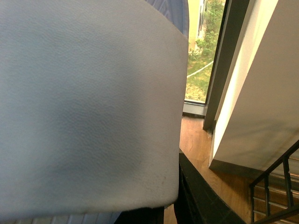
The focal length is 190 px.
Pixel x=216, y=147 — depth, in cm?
It's 74.2 centimeters away.
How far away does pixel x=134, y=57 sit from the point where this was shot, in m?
Estimated at 0.063 meters.
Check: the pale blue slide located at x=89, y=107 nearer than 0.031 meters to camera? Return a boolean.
false
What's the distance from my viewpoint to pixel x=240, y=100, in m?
Somewhere near 0.494 meters.
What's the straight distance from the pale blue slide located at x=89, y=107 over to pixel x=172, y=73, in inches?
Looks like 1.4 inches.
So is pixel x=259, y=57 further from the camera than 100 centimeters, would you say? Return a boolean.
false
